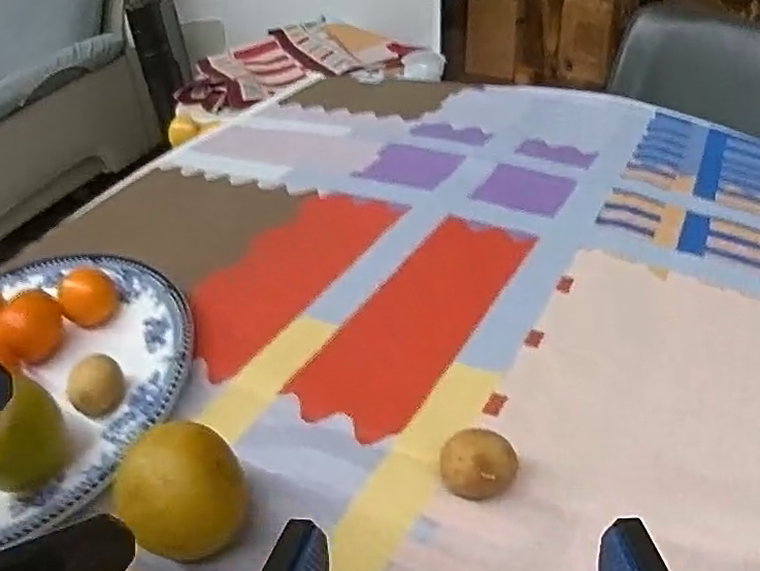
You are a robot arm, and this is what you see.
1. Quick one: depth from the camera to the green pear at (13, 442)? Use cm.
Estimated at 19.6 cm.
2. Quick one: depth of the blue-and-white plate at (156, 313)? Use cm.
Estimated at 29.9 cm.
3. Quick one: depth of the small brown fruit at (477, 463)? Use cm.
Estimated at 22.0 cm.
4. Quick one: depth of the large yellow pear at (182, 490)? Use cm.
Estimated at 18.5 cm.
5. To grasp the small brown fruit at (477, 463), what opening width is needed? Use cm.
2.9 cm or so.
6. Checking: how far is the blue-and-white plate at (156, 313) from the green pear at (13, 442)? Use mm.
Approximately 118 mm.
